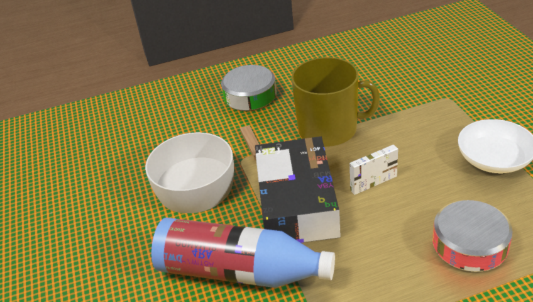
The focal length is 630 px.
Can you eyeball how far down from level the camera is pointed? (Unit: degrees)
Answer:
40
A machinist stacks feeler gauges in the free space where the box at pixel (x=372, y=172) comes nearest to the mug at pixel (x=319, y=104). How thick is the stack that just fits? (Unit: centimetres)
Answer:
8.5
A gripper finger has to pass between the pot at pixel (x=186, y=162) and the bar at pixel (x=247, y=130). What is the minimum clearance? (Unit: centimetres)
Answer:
3.7
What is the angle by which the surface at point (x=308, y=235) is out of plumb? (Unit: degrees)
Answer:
0
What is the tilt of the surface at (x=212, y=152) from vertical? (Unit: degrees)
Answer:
10
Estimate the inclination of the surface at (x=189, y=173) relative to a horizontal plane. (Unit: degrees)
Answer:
0
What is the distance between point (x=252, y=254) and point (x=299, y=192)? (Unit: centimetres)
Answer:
11.2
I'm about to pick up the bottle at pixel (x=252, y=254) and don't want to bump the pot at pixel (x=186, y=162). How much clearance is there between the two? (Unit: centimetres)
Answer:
4.4
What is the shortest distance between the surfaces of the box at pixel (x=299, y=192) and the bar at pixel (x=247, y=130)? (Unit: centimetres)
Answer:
2.6
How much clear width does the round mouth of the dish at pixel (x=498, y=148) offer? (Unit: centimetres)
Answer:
9.6
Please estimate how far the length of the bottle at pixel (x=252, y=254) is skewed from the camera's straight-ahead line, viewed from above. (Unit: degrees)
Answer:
71
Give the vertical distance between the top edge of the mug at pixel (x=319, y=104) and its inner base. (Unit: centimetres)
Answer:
8.4
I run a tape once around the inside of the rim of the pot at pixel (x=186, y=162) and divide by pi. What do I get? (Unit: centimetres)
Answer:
11.2
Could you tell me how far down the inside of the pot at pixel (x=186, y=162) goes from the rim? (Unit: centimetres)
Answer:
4.1
